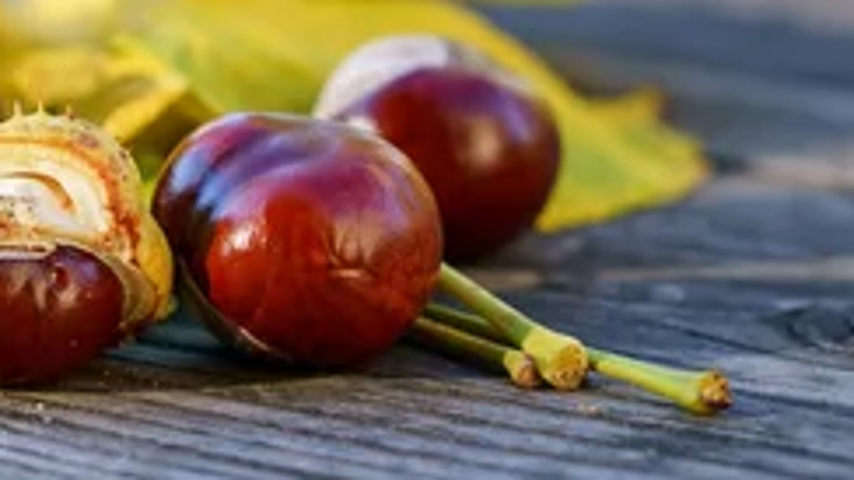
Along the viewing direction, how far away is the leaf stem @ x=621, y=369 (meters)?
approx. 0.578 m

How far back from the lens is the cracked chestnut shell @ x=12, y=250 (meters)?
approx. 0.576 m

